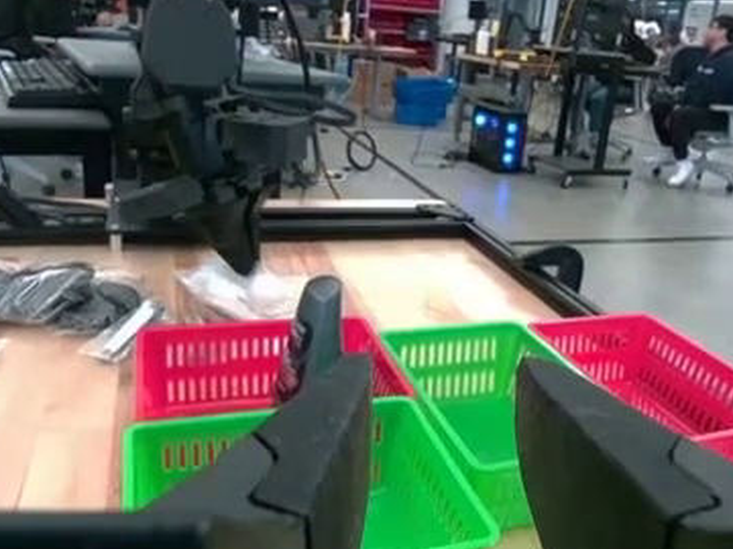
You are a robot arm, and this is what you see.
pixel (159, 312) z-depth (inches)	22.3
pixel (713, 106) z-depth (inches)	178.1
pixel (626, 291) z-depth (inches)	119.2
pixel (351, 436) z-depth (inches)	3.1
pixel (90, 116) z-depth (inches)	41.8
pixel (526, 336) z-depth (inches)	18.4
